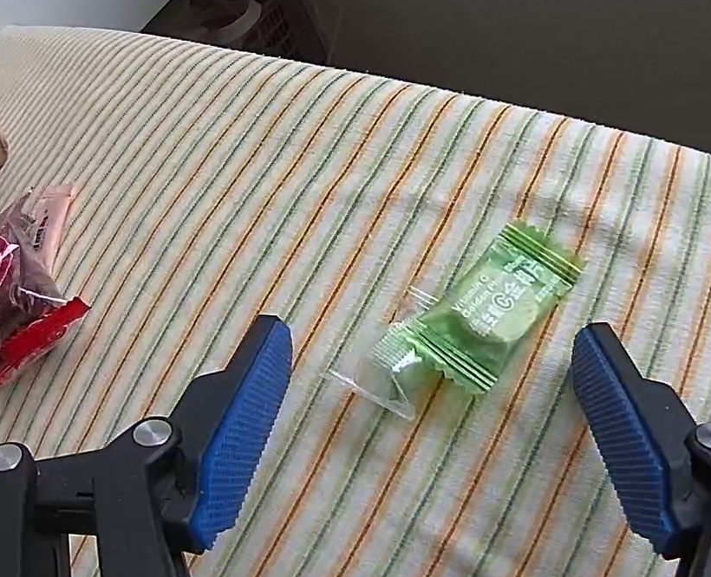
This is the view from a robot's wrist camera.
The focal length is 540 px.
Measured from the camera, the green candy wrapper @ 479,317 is 125 millimeters away.
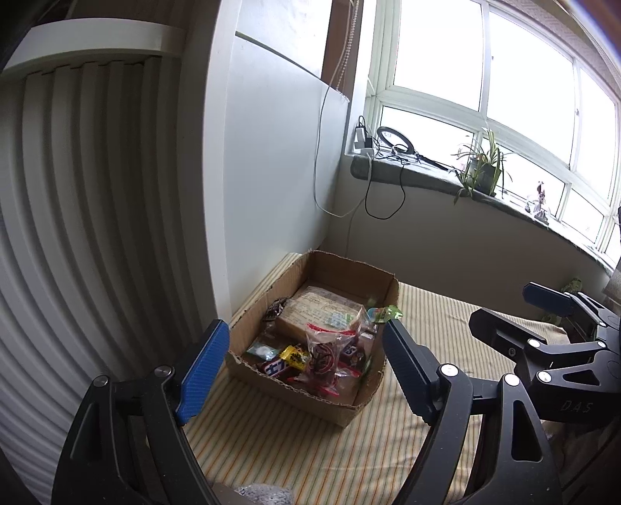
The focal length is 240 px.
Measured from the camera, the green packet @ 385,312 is 311 millimeters away.
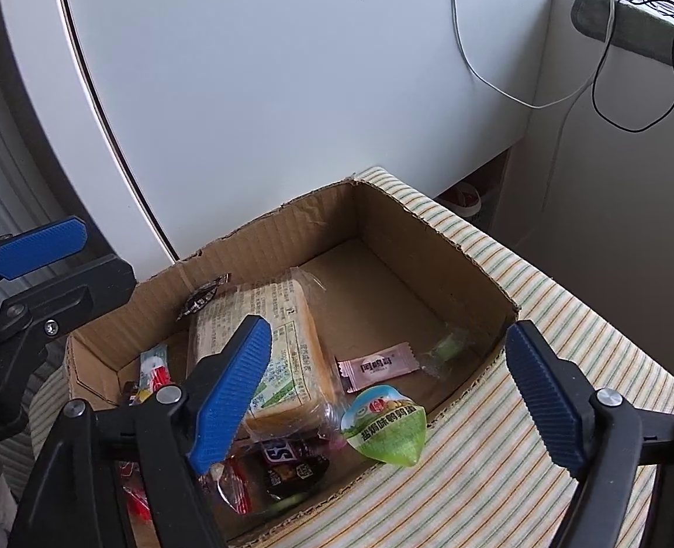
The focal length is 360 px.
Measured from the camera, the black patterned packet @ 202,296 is 238 millimeters away.
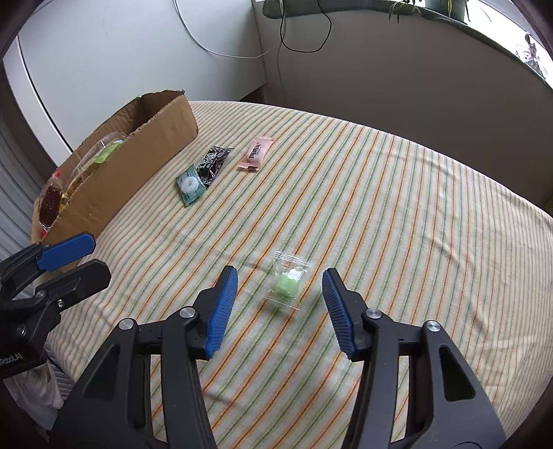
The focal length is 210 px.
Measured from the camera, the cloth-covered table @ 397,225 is 145 millimeters away.
